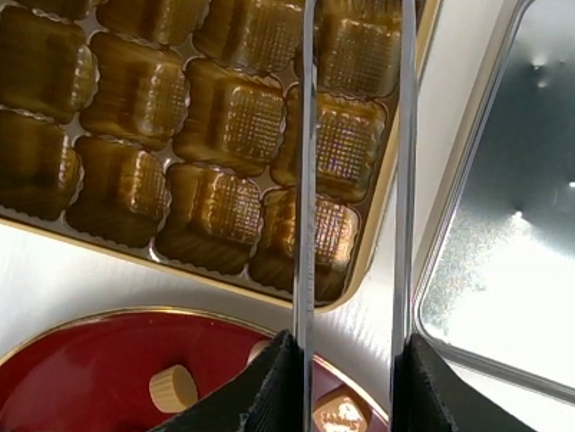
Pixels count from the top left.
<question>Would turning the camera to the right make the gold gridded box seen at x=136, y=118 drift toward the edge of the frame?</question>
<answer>yes</answer>
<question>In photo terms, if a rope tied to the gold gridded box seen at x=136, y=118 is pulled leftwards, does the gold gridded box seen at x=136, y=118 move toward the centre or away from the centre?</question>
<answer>away from the centre</answer>
